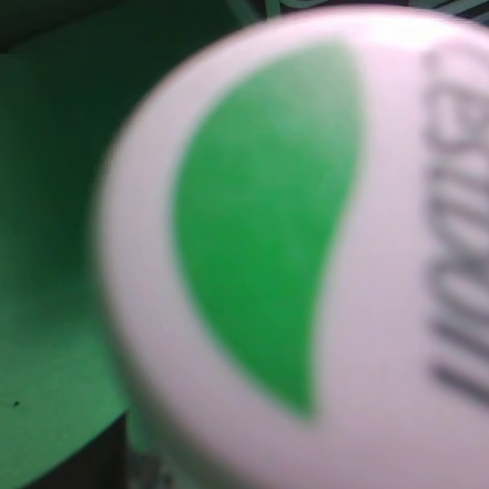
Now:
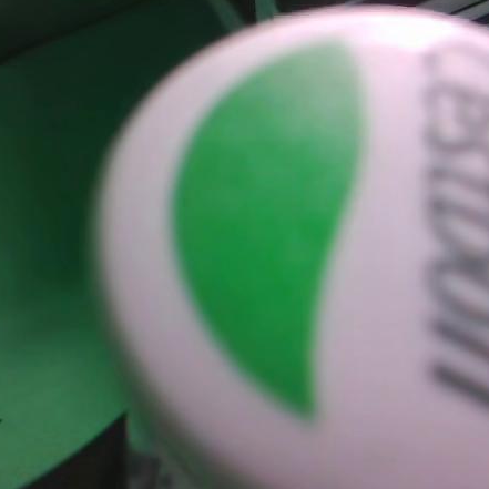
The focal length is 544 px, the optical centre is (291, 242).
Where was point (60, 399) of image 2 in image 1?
[66, 389]
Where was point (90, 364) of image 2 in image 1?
[96, 353]
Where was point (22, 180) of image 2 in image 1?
[27, 168]
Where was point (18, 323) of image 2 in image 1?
[23, 312]
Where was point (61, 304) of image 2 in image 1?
[67, 293]
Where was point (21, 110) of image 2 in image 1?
[26, 98]
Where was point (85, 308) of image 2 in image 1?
[91, 297]
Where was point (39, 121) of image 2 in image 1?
[44, 109]
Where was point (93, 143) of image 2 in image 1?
[98, 131]
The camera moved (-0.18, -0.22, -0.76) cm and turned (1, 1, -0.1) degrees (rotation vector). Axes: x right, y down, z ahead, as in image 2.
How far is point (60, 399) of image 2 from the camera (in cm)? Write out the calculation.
Same point in image 1: (66, 389)
Lens distortion: small
With the camera's turn undone = (66, 389) rotated by (-1, -1, 0.1) degrees = (53, 400)
Parallax in x = 53 - 60 = -7 px, too small to triangulate
Estimated depth: about 38.9 cm
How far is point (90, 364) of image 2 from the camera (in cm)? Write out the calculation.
Same point in image 1: (96, 353)
Lens distortion: small
With the camera's turn undone = (96, 353) rotated by (-1, -1, 0.1) degrees = (84, 363)
Parallax in x = 84 - 90 = -6 px, too small to triangulate
Estimated depth: about 40.3 cm
